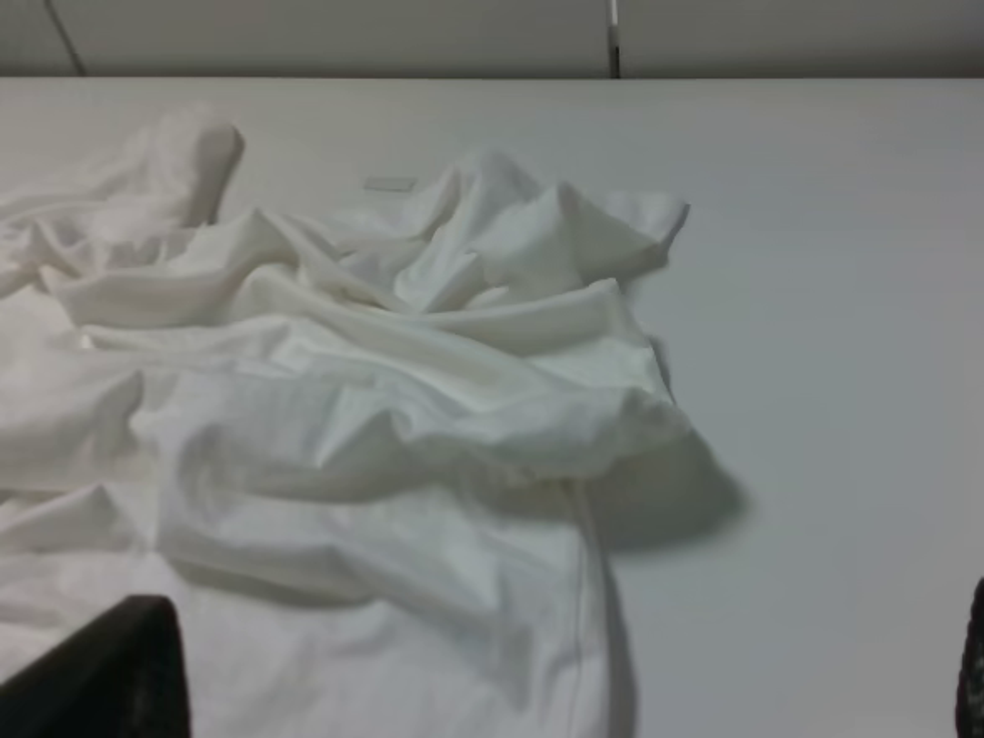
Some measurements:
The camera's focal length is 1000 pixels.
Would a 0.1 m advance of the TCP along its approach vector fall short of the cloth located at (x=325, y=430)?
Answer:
yes
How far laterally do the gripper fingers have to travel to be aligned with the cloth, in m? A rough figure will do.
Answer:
left: 0.09 m
